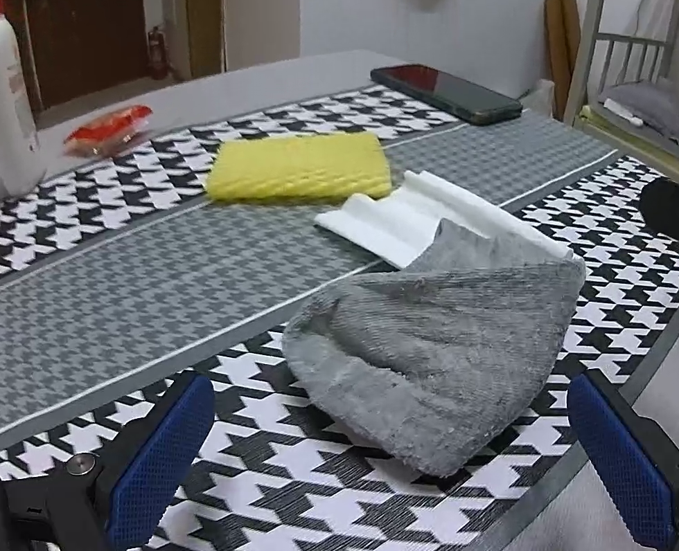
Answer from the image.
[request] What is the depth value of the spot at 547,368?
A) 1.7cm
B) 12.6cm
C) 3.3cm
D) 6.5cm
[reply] B)
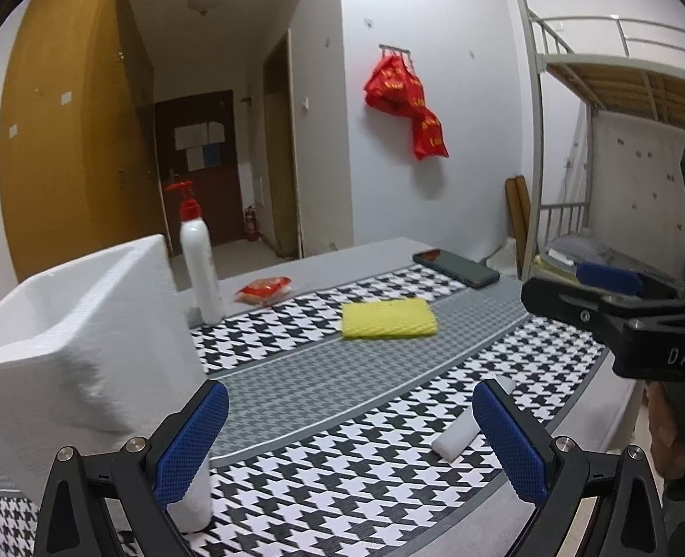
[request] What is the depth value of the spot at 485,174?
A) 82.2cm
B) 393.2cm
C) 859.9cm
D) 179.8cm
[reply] D)
